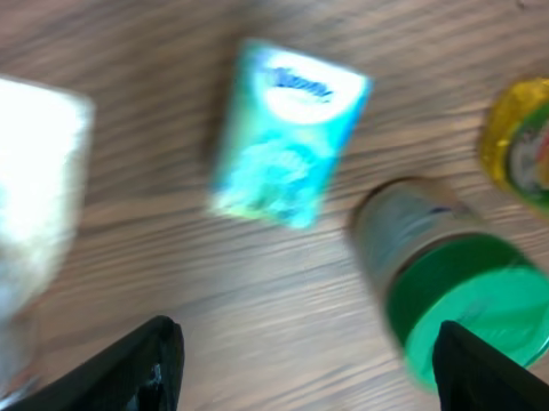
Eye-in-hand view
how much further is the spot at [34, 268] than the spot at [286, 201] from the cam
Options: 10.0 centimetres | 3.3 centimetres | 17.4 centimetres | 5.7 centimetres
3.3 centimetres
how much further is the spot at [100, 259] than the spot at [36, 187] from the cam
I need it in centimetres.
2.7 centimetres
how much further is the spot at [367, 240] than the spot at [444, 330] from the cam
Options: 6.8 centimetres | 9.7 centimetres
9.7 centimetres
